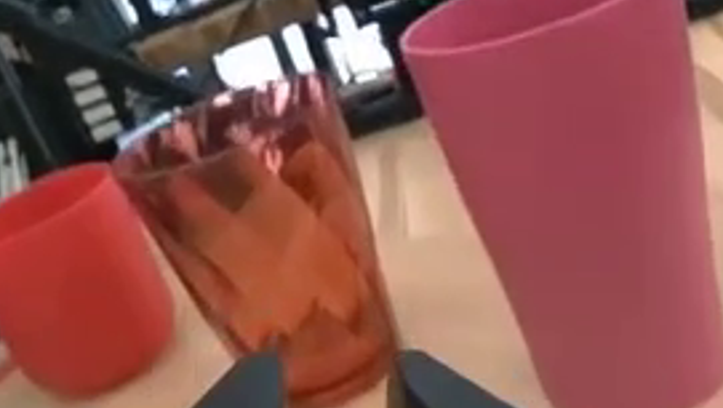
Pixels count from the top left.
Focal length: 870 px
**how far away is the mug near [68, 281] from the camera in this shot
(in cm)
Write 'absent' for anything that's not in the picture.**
38

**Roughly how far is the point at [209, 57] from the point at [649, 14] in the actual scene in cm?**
158

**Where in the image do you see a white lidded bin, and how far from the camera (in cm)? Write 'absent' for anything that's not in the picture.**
absent

